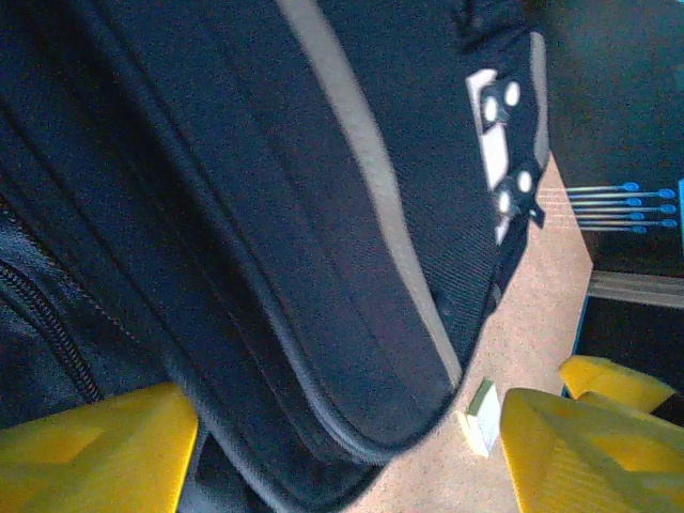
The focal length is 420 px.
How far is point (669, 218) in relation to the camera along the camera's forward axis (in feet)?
1.985

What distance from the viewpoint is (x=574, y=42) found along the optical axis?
0.434 m

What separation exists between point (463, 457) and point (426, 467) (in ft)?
0.260

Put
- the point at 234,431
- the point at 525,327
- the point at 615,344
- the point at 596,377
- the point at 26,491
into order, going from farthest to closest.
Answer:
the point at 615,344 > the point at 525,327 > the point at 596,377 > the point at 234,431 > the point at 26,491

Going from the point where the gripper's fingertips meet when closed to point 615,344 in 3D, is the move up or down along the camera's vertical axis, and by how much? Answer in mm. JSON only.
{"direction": "down", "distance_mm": 130}

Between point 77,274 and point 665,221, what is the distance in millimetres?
756

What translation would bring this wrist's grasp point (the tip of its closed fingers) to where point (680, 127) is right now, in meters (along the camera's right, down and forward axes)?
(0.386, -0.181, 0.378)

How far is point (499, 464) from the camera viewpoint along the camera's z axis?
540mm

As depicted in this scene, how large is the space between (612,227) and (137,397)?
766mm

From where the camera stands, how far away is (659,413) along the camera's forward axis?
262mm

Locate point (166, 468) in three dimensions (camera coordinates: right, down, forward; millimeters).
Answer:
(-35, 42, 81)

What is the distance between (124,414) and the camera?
0.075 metres

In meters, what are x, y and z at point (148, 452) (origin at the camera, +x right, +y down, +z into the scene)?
(-0.035, 0.035, 0.074)

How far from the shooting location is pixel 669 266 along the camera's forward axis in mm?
703

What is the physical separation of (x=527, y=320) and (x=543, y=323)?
2.66 inches

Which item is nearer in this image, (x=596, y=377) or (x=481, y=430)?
(x=596, y=377)

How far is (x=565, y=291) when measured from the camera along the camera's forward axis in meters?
0.686

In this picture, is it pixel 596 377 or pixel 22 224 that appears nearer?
pixel 22 224

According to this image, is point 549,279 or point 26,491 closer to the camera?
point 26,491

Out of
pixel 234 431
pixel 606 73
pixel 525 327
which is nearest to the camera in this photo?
pixel 234 431

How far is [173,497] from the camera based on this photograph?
85mm

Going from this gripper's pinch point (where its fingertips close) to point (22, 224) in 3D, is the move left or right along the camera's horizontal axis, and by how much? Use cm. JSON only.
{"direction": "left", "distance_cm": 5.9}

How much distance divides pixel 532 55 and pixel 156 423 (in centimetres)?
35.6

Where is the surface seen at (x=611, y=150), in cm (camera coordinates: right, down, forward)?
(35.2, -13.8, 53.7)

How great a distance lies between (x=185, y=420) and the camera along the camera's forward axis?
0.089 meters

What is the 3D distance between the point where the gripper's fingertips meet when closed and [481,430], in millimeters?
435

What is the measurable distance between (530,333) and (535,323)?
0.94 inches
